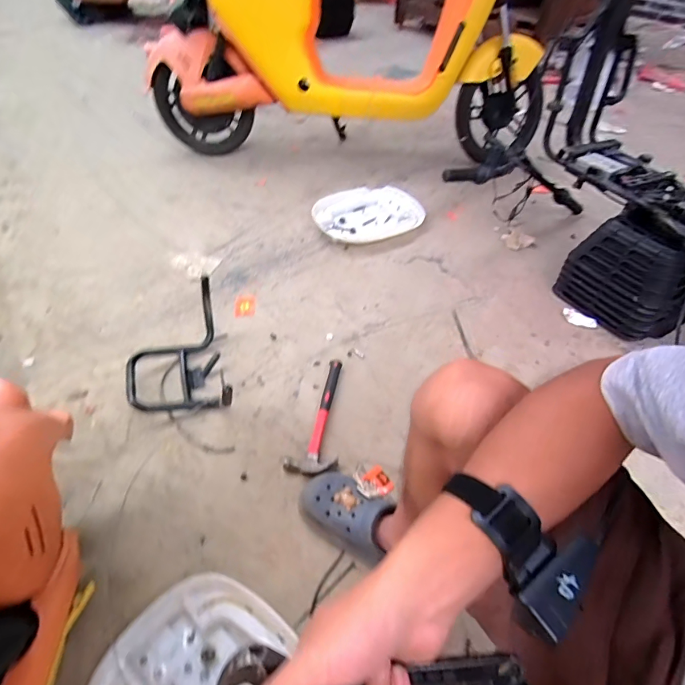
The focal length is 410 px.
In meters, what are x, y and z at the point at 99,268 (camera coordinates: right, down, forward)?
(-0.689, -0.209, 1.160)

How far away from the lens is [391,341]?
3.299 ft

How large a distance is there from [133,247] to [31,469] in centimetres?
90.9

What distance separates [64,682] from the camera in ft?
1.89

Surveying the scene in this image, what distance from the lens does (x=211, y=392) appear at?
2.916ft

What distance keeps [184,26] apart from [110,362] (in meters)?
1.18

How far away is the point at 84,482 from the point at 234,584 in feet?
1.26

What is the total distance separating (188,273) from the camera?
3.758ft

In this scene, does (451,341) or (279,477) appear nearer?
(279,477)

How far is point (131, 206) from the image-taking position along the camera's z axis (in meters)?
1.33

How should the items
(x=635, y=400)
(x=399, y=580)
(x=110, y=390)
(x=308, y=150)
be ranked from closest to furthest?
(x=399, y=580) → (x=635, y=400) → (x=110, y=390) → (x=308, y=150)

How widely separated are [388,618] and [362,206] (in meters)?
1.31

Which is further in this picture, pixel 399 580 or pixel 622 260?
pixel 622 260

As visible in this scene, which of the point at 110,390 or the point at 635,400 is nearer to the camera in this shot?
the point at 635,400

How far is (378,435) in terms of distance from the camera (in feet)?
2.77

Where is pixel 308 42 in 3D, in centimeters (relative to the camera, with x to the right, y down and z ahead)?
(-11.3, -98.2, 133.9)

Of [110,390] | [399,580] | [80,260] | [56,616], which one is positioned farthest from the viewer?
[80,260]

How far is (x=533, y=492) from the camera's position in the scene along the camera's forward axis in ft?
0.93

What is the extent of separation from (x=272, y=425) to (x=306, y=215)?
77.4 cm

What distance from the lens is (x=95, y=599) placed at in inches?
25.47

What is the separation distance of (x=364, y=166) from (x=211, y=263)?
824 millimetres

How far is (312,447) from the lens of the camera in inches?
31.55

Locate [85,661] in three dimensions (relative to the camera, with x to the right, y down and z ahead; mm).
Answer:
(-374, 463, 594)
